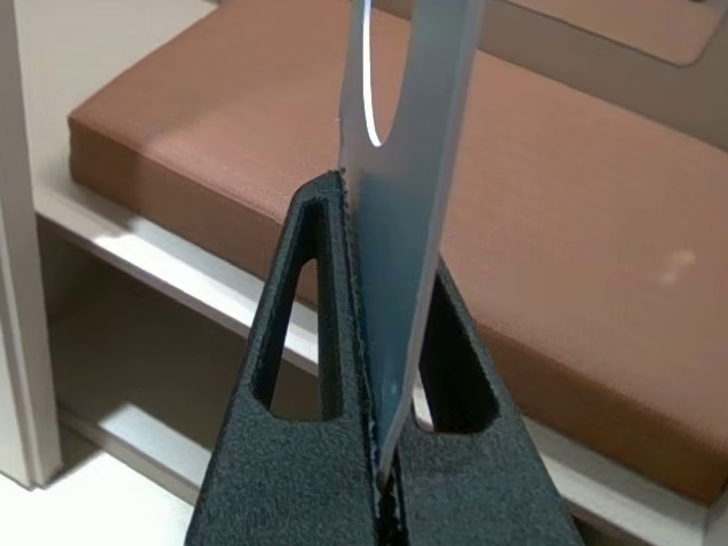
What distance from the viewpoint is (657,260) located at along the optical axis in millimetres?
741

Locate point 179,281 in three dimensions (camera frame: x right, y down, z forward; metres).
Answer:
(-0.184, 0.008, 0.713)

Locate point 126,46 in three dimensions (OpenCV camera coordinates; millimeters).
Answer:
(-321, -304, 949)

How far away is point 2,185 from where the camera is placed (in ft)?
1.936

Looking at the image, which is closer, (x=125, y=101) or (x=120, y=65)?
(x=125, y=101)

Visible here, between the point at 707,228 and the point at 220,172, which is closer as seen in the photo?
the point at 220,172

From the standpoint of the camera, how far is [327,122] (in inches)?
30.58

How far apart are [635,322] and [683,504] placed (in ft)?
0.527

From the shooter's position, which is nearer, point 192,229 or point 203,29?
point 192,229

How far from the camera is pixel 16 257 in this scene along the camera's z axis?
65.9cm

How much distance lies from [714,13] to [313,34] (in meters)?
0.448

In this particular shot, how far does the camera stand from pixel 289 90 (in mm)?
801

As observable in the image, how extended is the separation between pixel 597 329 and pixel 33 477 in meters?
0.725

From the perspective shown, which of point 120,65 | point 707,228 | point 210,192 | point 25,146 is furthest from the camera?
point 120,65

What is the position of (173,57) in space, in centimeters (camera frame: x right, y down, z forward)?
(-21.4, -24.0, 79.5)

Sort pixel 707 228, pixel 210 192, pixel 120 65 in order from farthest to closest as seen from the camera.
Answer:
pixel 120 65 → pixel 707 228 → pixel 210 192

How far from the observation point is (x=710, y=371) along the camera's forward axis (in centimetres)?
66.3

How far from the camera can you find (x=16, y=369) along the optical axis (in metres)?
0.761

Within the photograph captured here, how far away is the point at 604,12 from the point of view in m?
0.931

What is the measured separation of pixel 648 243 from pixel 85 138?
1.857 ft

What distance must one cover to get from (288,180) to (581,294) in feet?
0.940

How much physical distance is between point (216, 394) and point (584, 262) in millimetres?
562

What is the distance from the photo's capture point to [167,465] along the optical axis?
0.968m
